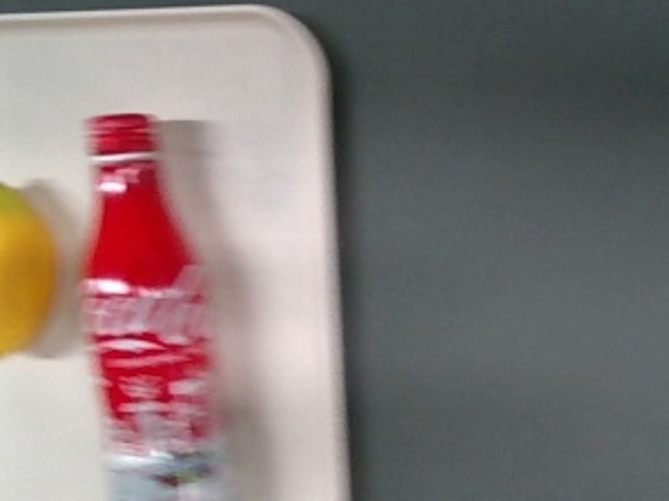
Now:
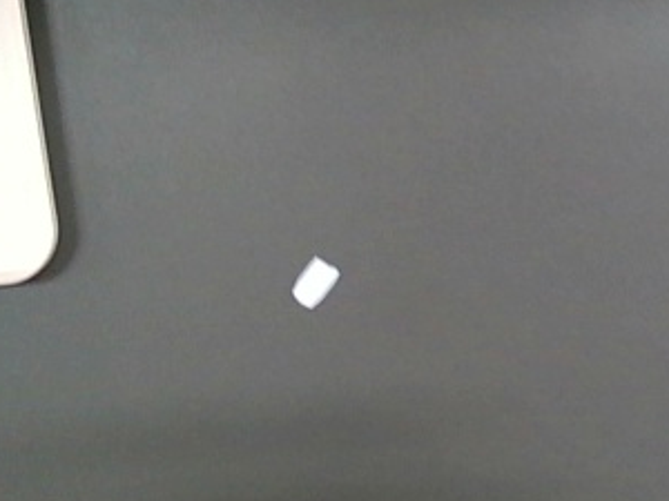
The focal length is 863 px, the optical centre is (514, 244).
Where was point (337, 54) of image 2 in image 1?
out of view
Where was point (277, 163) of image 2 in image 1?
[647, 447]
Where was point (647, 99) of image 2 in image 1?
out of view
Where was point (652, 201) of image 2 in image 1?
out of view
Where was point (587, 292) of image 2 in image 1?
out of view
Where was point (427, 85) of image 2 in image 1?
out of view
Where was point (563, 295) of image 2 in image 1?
out of view
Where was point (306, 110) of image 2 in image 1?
out of view
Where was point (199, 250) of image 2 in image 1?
out of view
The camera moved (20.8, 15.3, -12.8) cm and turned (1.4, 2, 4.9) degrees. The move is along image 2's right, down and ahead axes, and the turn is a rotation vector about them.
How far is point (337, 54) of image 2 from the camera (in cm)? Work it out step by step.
In image 1: out of view, so can't triangulate
Estimated depth: about 53.5 cm
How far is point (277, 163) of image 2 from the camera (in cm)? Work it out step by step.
In image 1: (647, 447)
Lens distortion: small
With the camera's turn undone = (647, 447) rotated by (-1.4, -2, -4.9) degrees = (635, 457)
Disparity in x = 635 - 277 = 358 px
Pixels from centre = 635 - 514 = 121 px
Depth = (focal length * move right - pixels from centre * move ahead) / disparity = (863 * 20.8 - 121 * (-12.8)) / 358 = (17950.4 - (-1548.8)) / 358 = 19499.2 / 358 = 54.5 cm
